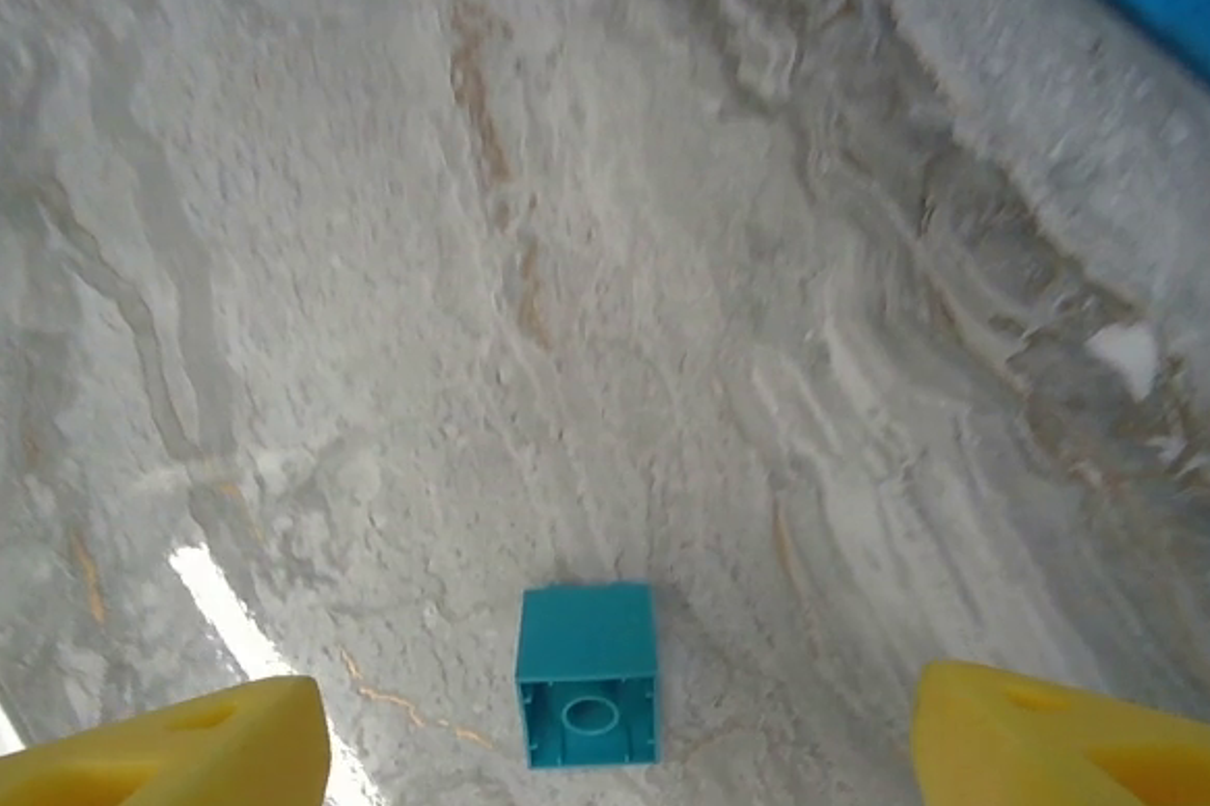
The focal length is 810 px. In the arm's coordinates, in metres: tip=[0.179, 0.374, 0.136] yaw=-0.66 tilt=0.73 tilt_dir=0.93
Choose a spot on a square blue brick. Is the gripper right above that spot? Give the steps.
Square blue brick: pixel (586, 674)
Going straight down, the gripper lands at: (624, 677)
Gap right in the image ≈ -0.008 m
Gap up in the image ≈ 0.000 m
Image right, in the arm's axes = (cos(yaw), sin(yaw)) = (cos(-0.66), sin(-0.66)) = (0.790, -0.613)
Image up, in the arm's axes = (-sin(yaw), cos(yaw)) = (0.613, 0.790)
Move = gap right · image right + gap up · image up = -0.008 · (0.790, -0.613) + 0.000 · (0.613, 0.790) = (-0.006, 0.005) m
Goal = tip + move = (0.179, 0.374) + (-0.006, 0.005) = (0.173, 0.379) m
Distance to move = √((-0.006)² + 0.005²) = 0.008 m
Lined up (within 0.02 m)? 0.008 < 0.02, so yes
